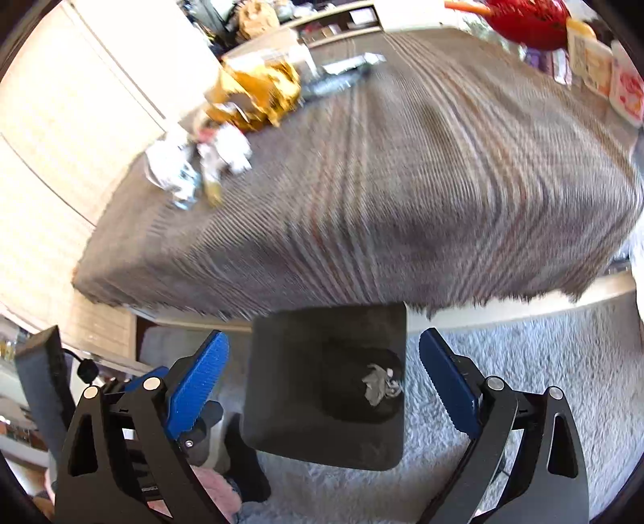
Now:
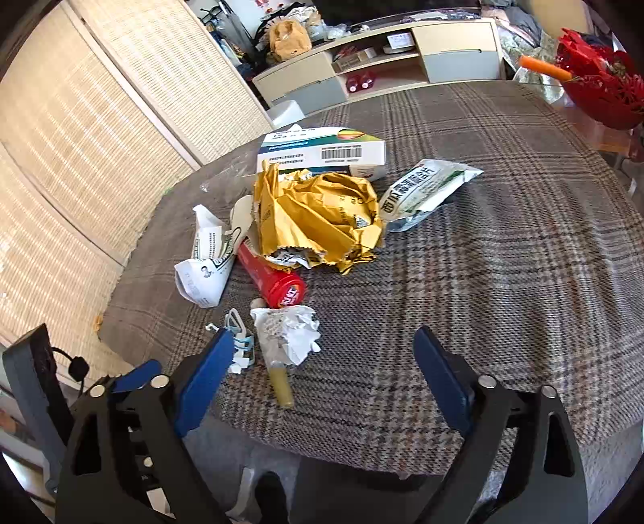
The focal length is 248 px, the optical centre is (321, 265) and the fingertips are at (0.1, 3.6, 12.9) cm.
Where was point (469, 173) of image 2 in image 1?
[372, 58]
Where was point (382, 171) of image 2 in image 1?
[307, 65]
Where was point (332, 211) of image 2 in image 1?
[262, 76]
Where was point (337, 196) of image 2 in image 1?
[266, 68]
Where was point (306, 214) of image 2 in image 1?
[244, 77]
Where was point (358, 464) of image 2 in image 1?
[273, 224]
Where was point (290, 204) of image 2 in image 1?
[234, 74]
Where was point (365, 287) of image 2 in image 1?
[288, 126]
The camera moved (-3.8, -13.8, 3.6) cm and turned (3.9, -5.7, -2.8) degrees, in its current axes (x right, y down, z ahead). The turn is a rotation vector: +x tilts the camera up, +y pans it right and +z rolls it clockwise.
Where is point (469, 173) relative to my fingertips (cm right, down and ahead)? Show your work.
Match in image 1: (372, 58)
Lens distortion: too large to triangulate
Estimated depth ≈ 17.2 cm
Right of the camera ≈ 12.5 cm
Down from the camera ≈ -7.7 cm
From the fingertips = (right, down, depth) - fingertips = (12.5, -7.7, 17.2) - (0.1, 3.6, 12.9) = (12.4, -11.3, 4.3) cm
Between the fingers? no
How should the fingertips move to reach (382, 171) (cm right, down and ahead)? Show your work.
Match in image 1: (307, 65)
Lens distortion: too large to triangulate
Estimated depth ≈ 20.4 cm
Right of the camera ≈ 5.5 cm
Down from the camera ≈ -8.3 cm
From the fingertips = (right, down, depth) - fingertips = (5.5, -8.3, 20.4) - (0.1, 3.6, 12.9) = (5.4, -11.9, 7.5) cm
Between the fingers? no
